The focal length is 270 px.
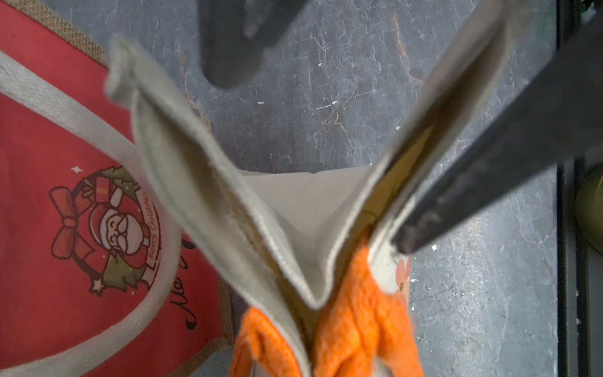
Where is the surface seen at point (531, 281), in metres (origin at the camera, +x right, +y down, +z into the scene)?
(0.228, 0.086, 0.252)

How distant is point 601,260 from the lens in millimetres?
243

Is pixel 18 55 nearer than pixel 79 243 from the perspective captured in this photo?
Yes

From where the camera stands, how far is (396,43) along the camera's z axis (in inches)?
12.58

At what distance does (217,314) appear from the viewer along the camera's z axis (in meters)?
0.292

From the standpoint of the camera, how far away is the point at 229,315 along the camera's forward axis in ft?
0.968

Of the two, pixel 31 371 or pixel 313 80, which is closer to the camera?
pixel 31 371

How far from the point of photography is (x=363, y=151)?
0.304 m

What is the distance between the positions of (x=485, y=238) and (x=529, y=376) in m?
0.127

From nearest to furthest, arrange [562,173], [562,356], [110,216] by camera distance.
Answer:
[110,216]
[562,356]
[562,173]

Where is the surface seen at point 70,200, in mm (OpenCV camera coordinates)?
(-155, 9, 186)

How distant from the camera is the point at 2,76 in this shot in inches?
5.40

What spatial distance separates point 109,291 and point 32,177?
3.31 inches

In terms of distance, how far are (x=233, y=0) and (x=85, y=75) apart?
19.5 cm

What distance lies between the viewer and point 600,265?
0.242 meters

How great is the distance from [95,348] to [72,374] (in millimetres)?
14

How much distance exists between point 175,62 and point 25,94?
25.0 cm

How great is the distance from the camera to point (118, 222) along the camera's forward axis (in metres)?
0.218

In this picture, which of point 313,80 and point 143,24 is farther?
point 143,24

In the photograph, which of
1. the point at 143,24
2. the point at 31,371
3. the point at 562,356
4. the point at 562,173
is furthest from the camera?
the point at 143,24

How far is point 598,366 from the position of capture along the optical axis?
0.748 ft

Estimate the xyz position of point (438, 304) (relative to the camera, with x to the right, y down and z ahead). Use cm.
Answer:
(14.1, 11.2, 26.3)

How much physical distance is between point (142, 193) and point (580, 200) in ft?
1.351
